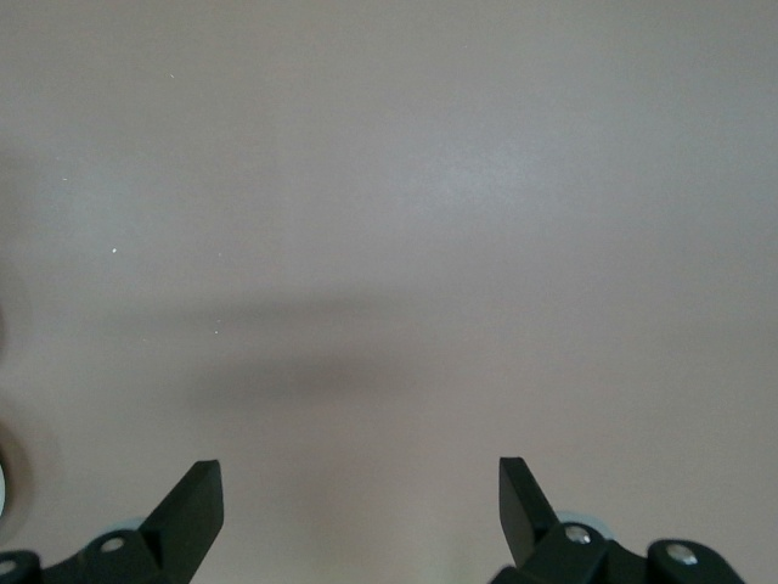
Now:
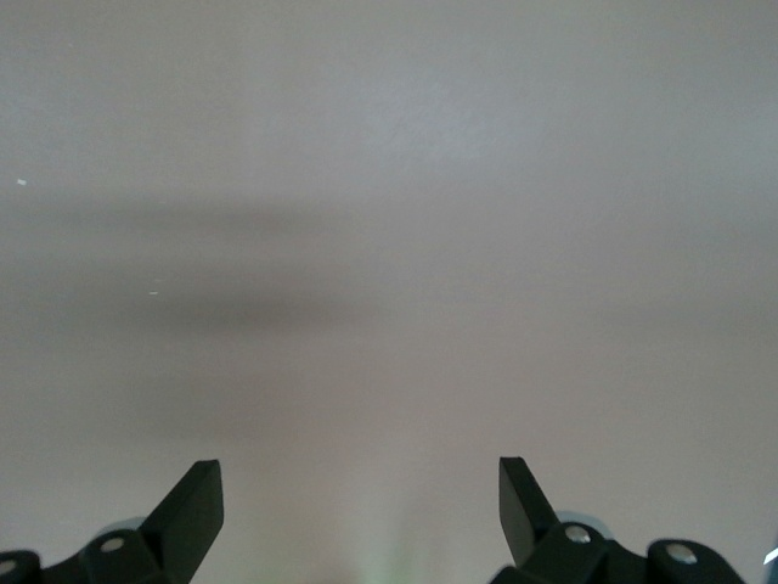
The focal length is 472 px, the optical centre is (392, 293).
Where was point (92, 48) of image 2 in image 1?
[165, 138]
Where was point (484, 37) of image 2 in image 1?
[475, 83]
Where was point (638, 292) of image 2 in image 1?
[660, 292]
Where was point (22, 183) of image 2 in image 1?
[115, 249]
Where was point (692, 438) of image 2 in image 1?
[750, 440]
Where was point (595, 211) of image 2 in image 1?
[601, 219]
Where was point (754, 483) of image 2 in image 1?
out of view
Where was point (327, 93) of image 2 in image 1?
[347, 147]
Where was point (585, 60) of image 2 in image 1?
[569, 89]
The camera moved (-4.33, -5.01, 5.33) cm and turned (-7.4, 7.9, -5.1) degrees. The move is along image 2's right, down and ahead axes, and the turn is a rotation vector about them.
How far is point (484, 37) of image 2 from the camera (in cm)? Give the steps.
Match in image 1: (475, 83)
Lens distortion: small
Corrected for the turn = (475, 83) rotated by (7.4, -7.9, 5.1) degrees = (434, 16)
Parallax in x = 434 − 484 = -50 px
Pixels from centre = 434 − 392 = 42 px
Depth = (focal length × move right − pixels from centre × move ahead) ÷ parallax = (472 × (-4.33) − 42 × 5.33) ÷ (-50) = (-2043.76 − 223.86) ÷ (-50) = -2267.62 ÷ (-50) = 45.4 cm
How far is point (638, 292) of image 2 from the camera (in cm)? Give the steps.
Match in image 1: (660, 292)
Lens distortion: small
Corrected for the turn = (660, 292) rotated by (7.4, -7.9, 5.1) degrees = (583, 252)
Parallax in x = 583 − 638 = -55 px
Pixels from centre = 583 − 392 = 191 px
Depth = (focal length × move right − pixels from centre × move ahead) ÷ parallax = (472 × (-4.33) − 191 × 5.33) ÷ (-55) = (-2043.76 − 1018.03) ÷ (-55) = -3061.79 ÷ (-55) = 55.7 cm
